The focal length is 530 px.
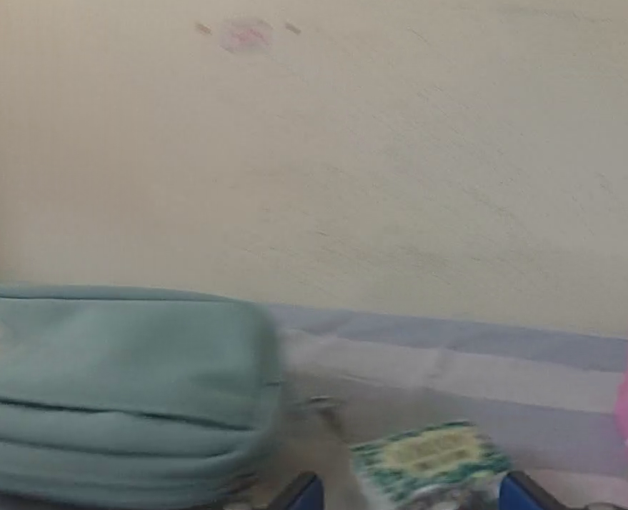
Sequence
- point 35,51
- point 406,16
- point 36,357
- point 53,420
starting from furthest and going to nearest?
point 35,51
point 406,16
point 36,357
point 53,420

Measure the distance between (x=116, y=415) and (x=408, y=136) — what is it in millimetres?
263

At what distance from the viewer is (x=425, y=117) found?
344 mm

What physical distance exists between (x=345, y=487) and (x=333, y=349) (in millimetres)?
130

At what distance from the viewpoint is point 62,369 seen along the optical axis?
0.578 ft

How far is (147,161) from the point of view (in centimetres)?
41.7

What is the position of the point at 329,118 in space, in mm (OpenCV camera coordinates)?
(8, -95, 364)

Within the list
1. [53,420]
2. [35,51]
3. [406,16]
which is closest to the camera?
[53,420]

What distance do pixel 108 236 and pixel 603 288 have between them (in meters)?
0.40

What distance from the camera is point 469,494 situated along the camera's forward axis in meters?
0.15

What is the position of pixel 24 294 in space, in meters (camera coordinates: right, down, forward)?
(-0.135, 0.011, 0.222)

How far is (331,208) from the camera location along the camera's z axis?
38.1cm

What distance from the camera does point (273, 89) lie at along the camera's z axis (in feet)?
1.22

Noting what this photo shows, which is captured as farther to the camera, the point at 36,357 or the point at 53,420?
the point at 36,357

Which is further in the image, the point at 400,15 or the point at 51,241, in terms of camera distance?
the point at 51,241

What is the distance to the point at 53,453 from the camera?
15.4cm

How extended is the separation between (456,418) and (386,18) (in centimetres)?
25.9

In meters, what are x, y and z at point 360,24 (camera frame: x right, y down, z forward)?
(0.025, -0.158, 0.340)

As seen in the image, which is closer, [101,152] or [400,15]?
[400,15]

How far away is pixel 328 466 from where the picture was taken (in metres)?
0.20

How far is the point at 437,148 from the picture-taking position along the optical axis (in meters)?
0.35

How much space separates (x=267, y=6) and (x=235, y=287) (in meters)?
0.21

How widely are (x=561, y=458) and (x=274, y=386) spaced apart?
12.7cm
